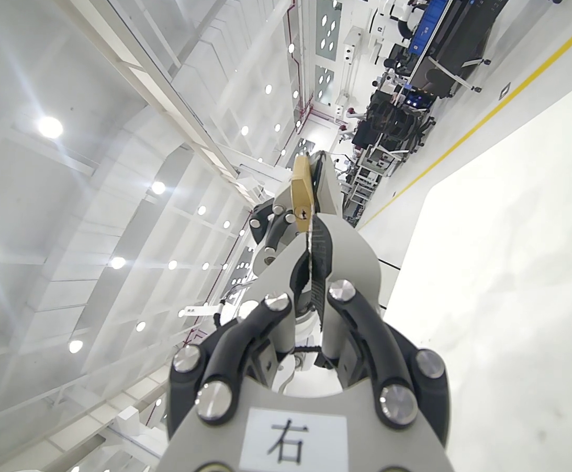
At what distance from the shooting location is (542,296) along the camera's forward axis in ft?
0.746

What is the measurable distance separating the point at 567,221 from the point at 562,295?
0.274 feet

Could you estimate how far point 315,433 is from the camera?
0.206ft

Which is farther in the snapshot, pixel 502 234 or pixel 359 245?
pixel 502 234

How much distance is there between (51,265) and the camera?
3.695 metres

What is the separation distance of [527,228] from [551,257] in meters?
0.062

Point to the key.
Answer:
(309, 237)

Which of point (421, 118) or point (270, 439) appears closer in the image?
point (270, 439)

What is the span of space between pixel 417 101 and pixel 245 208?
524.5 cm

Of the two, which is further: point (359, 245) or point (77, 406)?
point (77, 406)

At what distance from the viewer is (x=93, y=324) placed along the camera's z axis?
15.322 feet

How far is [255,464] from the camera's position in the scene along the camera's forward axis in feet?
0.191

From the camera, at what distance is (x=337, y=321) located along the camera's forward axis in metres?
0.098

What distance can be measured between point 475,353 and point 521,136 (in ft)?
1.142

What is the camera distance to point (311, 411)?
0.220 feet

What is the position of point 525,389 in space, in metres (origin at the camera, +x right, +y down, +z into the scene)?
(0.222, 0.144, 0.205)

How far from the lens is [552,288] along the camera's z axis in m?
0.220

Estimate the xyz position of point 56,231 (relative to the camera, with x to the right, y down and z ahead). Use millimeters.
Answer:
(-3446, -74, 3707)

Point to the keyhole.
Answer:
[302, 209]
